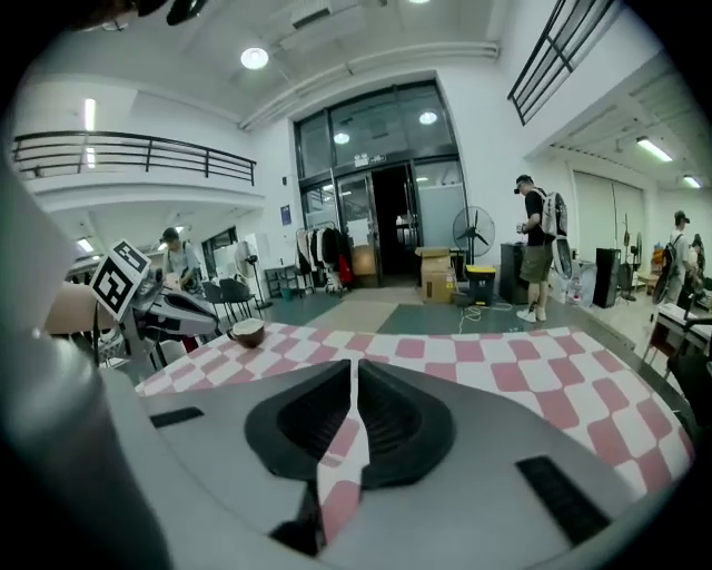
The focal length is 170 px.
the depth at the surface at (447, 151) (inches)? 98.6 inches
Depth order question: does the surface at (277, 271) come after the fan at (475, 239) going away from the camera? yes
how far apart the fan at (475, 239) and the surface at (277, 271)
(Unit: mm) 4133 millimeters
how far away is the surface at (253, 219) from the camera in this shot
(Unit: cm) 405.2 centimeters
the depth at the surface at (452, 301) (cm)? 234.2 centimeters
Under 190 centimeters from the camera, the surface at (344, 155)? no
